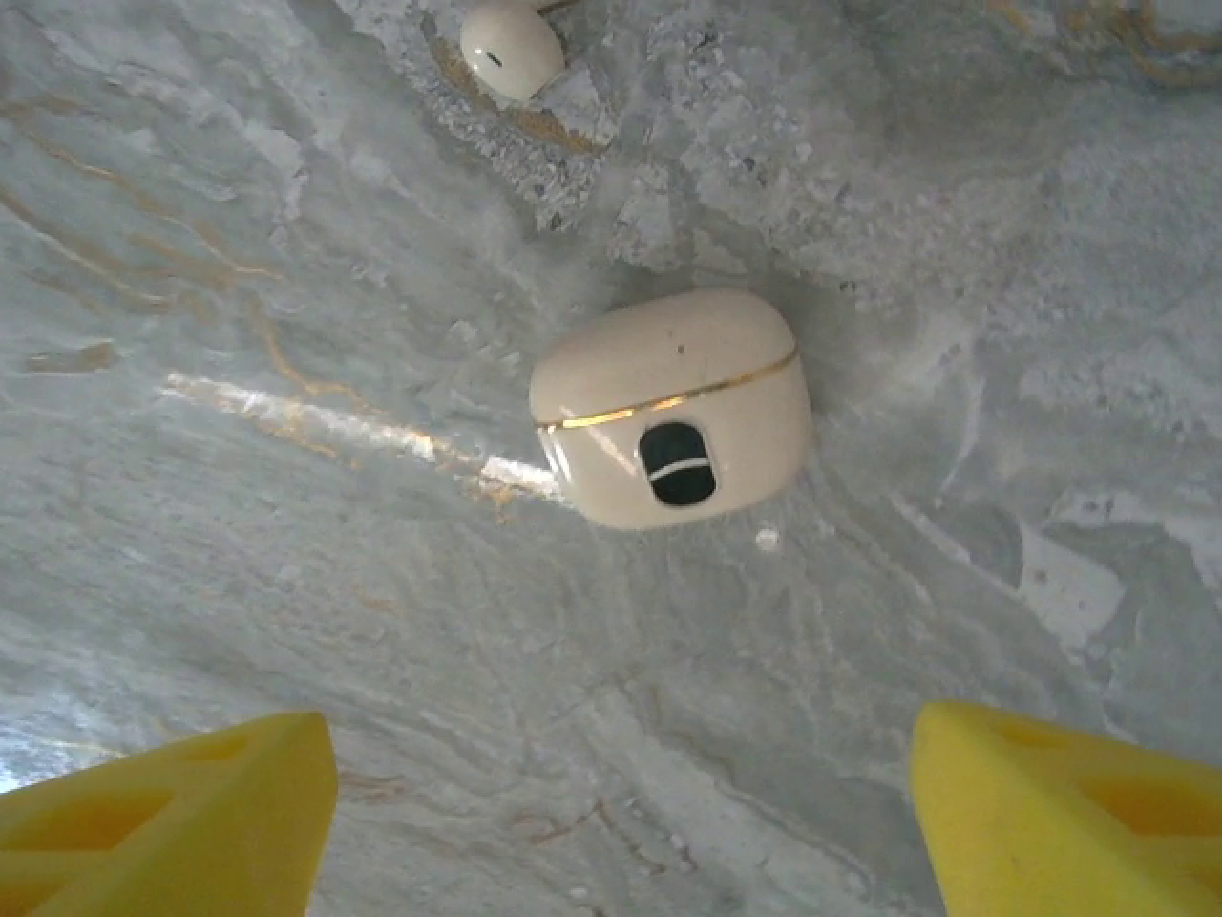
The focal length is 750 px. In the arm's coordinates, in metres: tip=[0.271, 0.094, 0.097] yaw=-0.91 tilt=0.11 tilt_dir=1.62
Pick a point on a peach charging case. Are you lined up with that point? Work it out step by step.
Peach charging case: pixel (667, 411)
Spot straight below the gripper: (649, 518)
Gap right in the image ≈ 0.003 m
Gap up in the image ≈ 0.023 m
Image right, in the arm's axes = (cos(yaw), sin(yaw)) = (cos(-0.91), sin(-0.91)) = (0.614, -0.790)
Image up, in the arm's axes = (-sin(yaw), cos(yaw)) = (0.790, 0.614)
Move = gap right × image right + gap up × image up = 0.003 × (0.614, -0.790) + 0.023 × (0.790, 0.614) = (0.020, 0.012) m
Goal = tip + move = (0.271, 0.094) + (0.020, 0.012) = (0.291, 0.106) m
Length of the move = √(0.020² + 0.012²) = 0.023 m
Lined up (within 0.02 m)? 0.023 ≥ 0.02, so no
